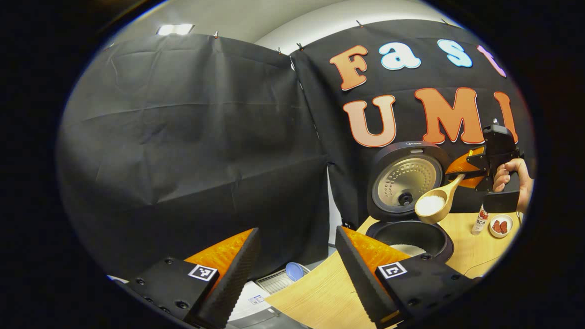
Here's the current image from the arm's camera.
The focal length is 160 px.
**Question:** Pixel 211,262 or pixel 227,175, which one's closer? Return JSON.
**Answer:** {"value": "pixel 211,262"}

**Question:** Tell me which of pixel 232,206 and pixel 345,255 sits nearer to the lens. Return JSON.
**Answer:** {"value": "pixel 345,255"}

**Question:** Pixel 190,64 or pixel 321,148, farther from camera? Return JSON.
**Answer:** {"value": "pixel 321,148"}

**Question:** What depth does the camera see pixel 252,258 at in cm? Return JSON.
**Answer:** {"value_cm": 11.8}

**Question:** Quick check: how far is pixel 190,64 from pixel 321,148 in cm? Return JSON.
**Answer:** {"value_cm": 106.0}

